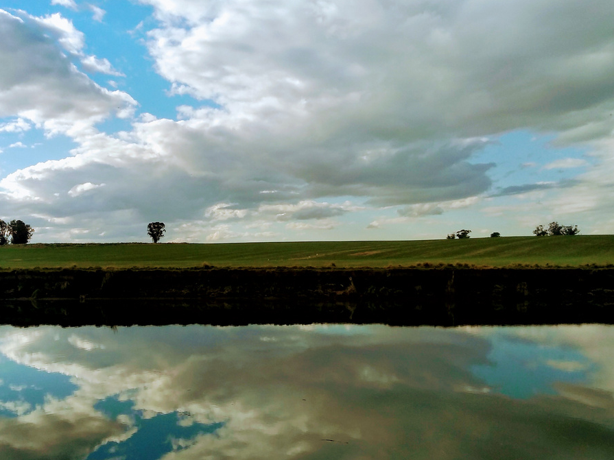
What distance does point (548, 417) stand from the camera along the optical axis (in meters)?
9.06

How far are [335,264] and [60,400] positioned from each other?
36198 millimetres

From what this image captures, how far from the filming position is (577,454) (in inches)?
289

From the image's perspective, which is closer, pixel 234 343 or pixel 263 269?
pixel 234 343

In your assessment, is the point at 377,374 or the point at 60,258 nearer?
the point at 377,374

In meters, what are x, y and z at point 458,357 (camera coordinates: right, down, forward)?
(4.03, 3.52, 14.36)

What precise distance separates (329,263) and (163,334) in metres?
28.6

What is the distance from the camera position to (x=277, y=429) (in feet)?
25.8

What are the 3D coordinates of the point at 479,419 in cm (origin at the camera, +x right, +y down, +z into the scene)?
(281, 318, 874)

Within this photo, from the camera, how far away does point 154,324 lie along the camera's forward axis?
2137cm

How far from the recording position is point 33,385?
10477 mm

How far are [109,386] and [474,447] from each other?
7.27 m

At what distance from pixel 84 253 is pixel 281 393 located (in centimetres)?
6342

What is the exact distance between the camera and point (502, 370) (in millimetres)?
12817

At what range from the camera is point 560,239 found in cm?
6846

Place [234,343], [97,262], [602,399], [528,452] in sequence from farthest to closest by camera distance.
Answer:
[97,262] > [234,343] > [602,399] > [528,452]

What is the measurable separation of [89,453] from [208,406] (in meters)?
2.71

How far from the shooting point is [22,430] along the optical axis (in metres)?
7.52

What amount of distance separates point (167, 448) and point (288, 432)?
1853mm

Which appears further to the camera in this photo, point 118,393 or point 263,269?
point 263,269

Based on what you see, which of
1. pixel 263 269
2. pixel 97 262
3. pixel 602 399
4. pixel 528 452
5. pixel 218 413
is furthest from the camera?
pixel 97 262

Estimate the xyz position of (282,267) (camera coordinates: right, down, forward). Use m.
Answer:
(-1.98, 2.88, 38.26)

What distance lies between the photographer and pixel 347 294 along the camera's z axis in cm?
3476
